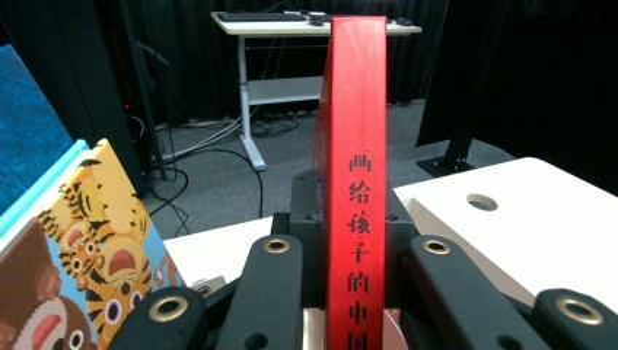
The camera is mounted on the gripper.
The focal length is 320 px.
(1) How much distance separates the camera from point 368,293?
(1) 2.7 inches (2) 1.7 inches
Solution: (1) 2.7 inches
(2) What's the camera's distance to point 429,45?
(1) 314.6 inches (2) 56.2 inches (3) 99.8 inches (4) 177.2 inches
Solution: (3) 99.8 inches
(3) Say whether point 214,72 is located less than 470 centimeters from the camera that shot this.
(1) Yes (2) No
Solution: (1) Yes
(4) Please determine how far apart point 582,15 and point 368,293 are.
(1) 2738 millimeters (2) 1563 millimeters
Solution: (2) 1563 millimeters
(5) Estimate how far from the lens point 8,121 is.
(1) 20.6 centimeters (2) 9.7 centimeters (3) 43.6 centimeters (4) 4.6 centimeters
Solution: (2) 9.7 centimeters
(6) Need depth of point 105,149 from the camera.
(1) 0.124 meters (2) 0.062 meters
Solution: (1) 0.124 meters
